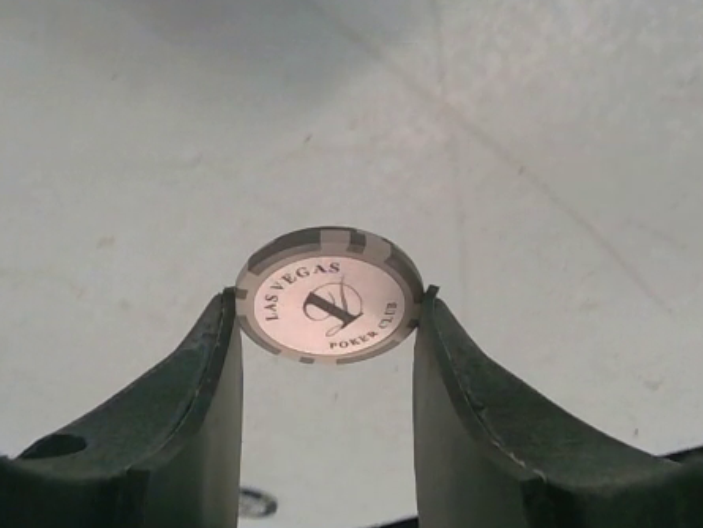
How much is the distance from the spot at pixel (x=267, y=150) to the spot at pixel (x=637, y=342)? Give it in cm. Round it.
Around 15cm

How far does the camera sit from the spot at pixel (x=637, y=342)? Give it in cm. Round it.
Around 24cm

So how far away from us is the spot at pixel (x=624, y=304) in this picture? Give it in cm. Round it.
Around 23cm

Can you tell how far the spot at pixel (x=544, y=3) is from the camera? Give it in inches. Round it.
Around 6in

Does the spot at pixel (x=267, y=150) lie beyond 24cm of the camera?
Nope

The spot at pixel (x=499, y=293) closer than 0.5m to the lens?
Yep

